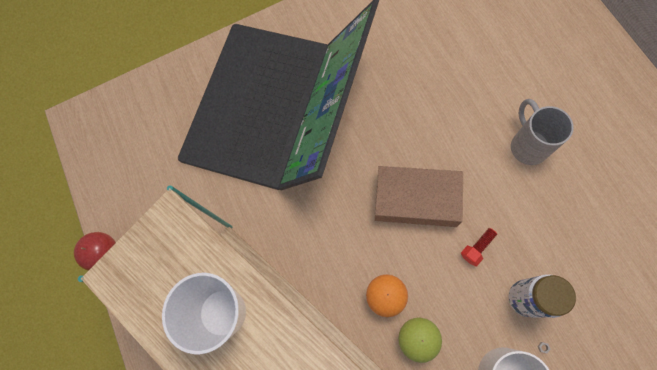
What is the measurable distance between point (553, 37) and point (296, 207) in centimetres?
62.4

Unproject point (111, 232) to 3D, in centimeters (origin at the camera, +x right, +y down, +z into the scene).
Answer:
(-42.3, 9.2, 87.7)

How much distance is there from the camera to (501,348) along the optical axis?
75.1cm

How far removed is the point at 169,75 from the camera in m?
0.964

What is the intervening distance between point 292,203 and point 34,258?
142.2 centimetres

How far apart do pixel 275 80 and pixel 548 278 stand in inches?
24.34

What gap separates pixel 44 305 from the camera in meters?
1.699

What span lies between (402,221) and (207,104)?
459mm

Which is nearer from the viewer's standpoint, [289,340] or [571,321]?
[289,340]

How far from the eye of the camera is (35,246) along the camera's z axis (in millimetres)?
1766

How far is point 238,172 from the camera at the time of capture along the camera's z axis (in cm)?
87.7

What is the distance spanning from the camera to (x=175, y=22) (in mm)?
2005

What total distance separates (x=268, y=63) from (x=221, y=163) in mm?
233

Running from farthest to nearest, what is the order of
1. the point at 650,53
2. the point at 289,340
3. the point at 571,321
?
the point at 650,53
the point at 571,321
the point at 289,340

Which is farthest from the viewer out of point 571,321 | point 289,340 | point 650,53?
point 650,53

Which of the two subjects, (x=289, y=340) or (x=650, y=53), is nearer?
(x=289, y=340)

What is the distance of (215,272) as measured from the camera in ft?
1.831

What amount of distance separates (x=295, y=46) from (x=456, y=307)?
0.605 metres

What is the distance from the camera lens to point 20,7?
6.883 ft

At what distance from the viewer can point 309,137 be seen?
2.606 ft

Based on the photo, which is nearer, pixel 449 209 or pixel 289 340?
pixel 289 340

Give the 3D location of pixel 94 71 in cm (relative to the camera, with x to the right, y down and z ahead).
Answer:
(-102.3, -49.6, 196.8)

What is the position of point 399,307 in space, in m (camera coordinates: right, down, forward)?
(0.118, 0.203, 0.743)
